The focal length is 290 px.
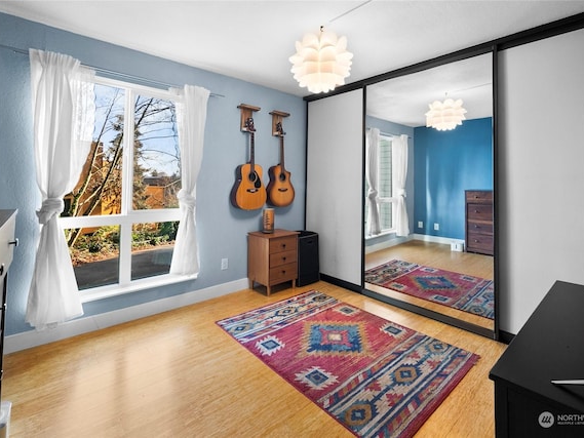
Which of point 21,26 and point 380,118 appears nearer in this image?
point 21,26

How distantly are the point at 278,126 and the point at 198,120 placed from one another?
110 cm

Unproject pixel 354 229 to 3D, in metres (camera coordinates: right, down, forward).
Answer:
(0.75, 0.12, 3.55)

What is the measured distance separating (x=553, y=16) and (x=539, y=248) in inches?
66.2

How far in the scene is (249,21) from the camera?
7.26 feet

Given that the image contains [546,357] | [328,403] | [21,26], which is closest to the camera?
[546,357]

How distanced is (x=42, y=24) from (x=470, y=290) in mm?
4252

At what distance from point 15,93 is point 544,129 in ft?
12.9

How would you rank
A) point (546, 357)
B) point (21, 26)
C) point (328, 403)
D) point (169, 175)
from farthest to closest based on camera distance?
1. point (169, 175)
2. point (21, 26)
3. point (328, 403)
4. point (546, 357)

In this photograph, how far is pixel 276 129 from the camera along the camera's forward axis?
3.73 metres

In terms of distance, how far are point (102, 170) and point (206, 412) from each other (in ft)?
7.23

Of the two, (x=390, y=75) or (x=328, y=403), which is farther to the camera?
(x=390, y=75)

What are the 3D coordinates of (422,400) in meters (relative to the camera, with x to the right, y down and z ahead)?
(0.76, 1.06, 1.73)

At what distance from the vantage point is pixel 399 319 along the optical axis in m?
2.83

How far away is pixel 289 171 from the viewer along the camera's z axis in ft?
12.9

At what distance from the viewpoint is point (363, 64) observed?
117 inches

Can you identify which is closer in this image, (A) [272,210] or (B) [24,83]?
(B) [24,83]

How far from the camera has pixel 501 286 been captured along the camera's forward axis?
2.49 metres

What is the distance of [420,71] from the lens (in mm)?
2927

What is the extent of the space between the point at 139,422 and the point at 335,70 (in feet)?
7.85

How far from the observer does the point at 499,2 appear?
2.01 m

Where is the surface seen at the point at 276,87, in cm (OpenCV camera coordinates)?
(-20, -164, 366)

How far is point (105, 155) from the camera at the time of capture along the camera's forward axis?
2632 mm
